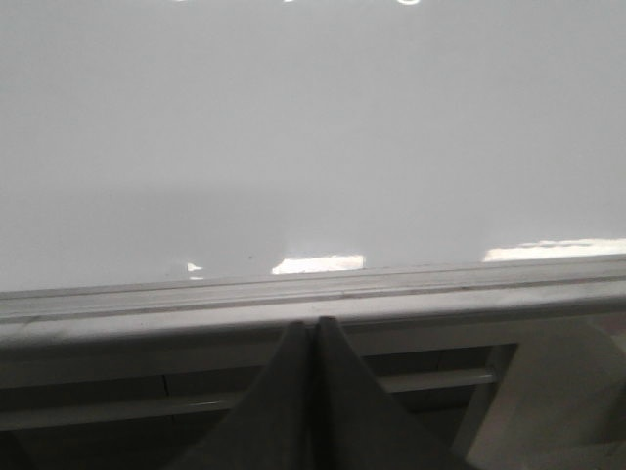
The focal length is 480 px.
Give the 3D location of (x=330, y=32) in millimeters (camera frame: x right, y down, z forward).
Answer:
(6, -83, 207)

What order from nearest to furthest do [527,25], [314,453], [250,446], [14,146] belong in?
1. [250,446]
2. [314,453]
3. [14,146]
4. [527,25]

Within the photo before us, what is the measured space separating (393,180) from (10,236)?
0.505 ft

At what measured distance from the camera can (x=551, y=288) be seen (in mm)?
215

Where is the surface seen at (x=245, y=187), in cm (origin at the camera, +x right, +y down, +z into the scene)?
(-3.0, -1.6, 20.0)

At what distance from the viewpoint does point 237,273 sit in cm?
19.6

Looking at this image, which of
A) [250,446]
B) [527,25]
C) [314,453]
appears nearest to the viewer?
[250,446]

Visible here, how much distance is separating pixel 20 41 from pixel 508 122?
0.20 m

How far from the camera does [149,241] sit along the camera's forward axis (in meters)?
0.19

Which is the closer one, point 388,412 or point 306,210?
point 388,412

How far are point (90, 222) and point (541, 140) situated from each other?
0.20 meters

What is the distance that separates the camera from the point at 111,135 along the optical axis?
191mm

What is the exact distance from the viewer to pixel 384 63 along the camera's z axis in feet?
0.69

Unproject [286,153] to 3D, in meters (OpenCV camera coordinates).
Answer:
(-0.013, -0.030, 0.203)

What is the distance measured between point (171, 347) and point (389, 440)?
0.14 m

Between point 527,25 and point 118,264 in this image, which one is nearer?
point 118,264

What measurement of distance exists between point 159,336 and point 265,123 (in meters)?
0.10

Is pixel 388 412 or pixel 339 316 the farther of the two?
pixel 339 316

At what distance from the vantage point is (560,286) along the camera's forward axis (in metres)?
0.22

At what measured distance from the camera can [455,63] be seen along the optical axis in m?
0.22

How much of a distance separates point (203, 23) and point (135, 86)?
39 mm

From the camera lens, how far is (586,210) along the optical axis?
0.22 metres

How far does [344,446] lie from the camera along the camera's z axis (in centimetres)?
6.5
